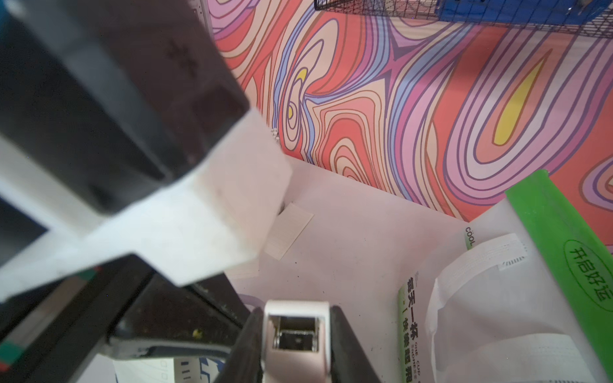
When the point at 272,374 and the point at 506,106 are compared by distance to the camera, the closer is the point at 272,374.
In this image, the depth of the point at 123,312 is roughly 79 millimeters.
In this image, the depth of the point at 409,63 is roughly 457 millimeters.
